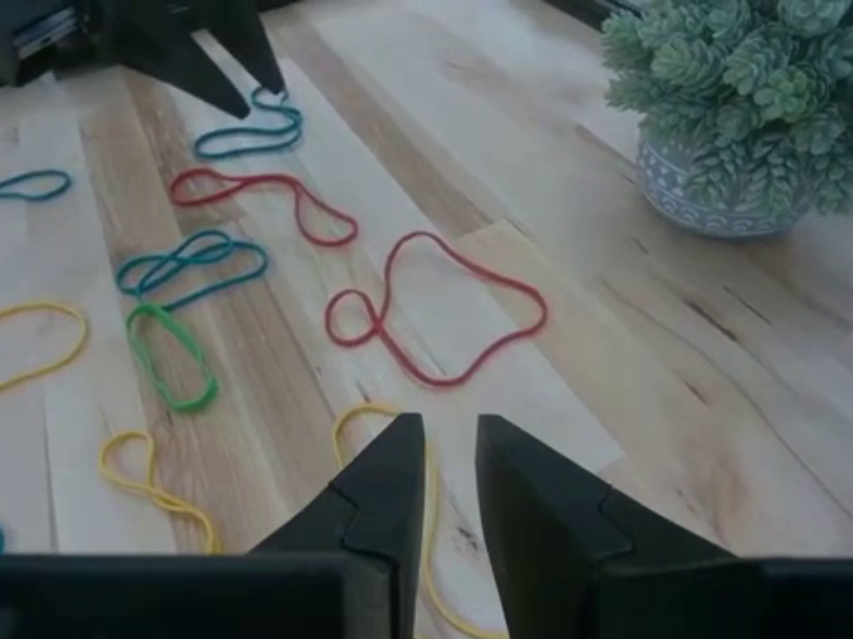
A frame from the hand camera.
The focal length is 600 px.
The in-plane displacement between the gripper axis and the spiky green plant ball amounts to 14 centimetres to the right and 6 centimetres up.
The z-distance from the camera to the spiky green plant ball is 22 centimetres.
